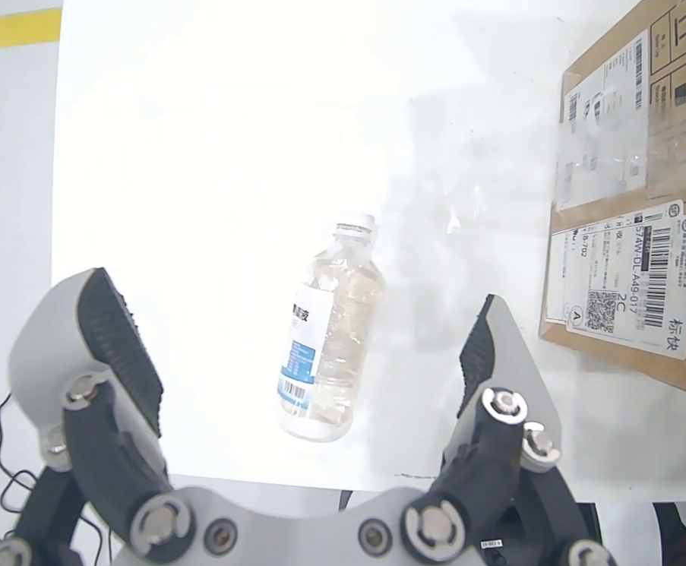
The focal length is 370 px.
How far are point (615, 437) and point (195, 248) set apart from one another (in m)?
0.43

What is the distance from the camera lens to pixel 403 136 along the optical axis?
0.34 m

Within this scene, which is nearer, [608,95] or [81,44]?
[608,95]

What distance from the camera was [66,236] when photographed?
1.086 ft

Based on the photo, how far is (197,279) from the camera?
0.34 m

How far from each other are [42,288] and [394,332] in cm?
105.9

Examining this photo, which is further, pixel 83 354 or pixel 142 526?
pixel 83 354

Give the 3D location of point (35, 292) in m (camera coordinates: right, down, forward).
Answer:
(-0.866, 0.028, 0.912)

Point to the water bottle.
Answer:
[328, 346]

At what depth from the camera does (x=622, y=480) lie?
0.34 m

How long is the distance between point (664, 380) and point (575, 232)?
0.438 ft

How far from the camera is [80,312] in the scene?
0.08 metres

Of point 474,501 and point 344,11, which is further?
point 344,11

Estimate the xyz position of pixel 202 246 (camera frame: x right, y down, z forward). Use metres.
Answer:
(-0.134, -0.035, 0.335)

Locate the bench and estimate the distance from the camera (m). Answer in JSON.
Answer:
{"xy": [209, 104], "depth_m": 0.332}

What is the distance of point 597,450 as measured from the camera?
34.4 cm

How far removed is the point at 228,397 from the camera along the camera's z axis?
0.34 meters

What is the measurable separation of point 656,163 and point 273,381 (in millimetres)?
320

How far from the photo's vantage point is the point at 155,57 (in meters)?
0.33
